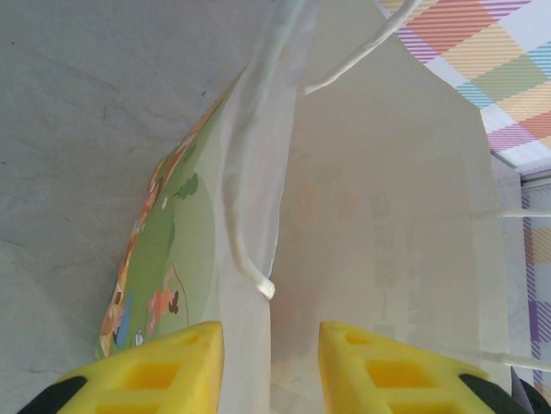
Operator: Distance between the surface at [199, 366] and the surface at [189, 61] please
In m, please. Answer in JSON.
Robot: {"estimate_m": 0.397}
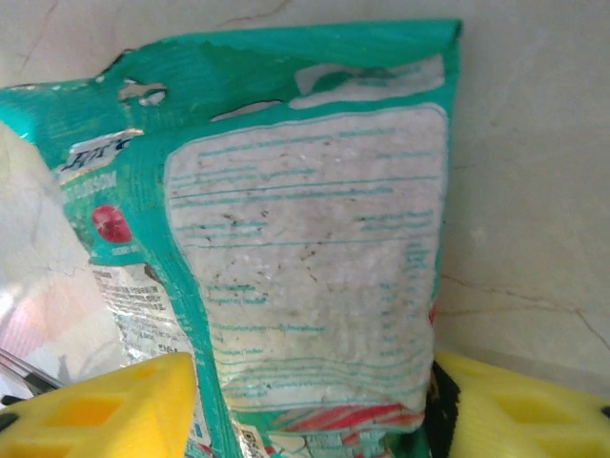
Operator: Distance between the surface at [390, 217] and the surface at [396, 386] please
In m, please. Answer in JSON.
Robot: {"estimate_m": 0.032}
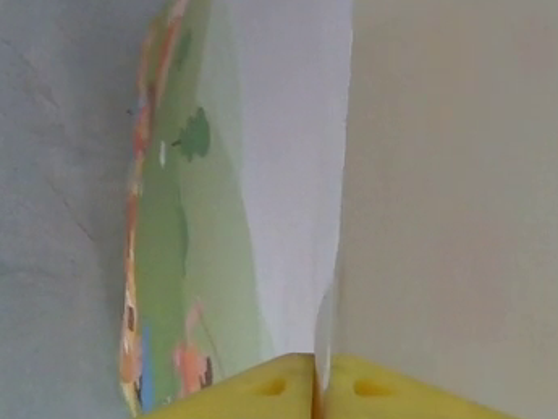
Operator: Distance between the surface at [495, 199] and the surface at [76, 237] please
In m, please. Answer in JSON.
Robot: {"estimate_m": 0.205}
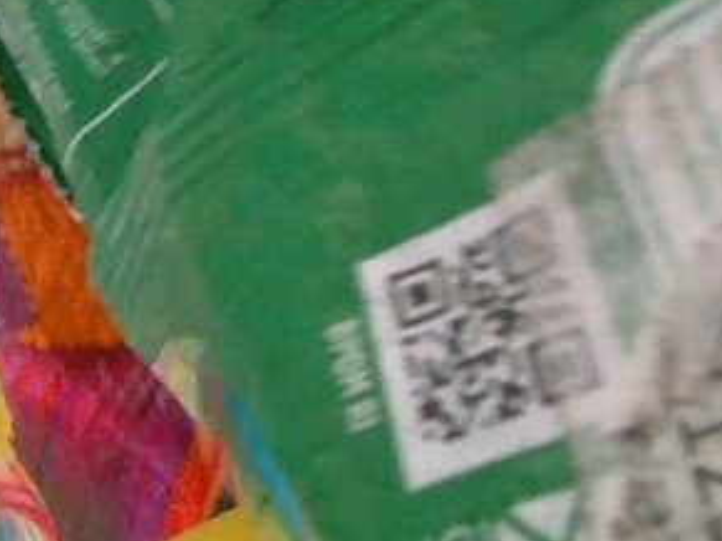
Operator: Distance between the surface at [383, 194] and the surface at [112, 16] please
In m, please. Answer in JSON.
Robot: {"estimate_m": 0.029}
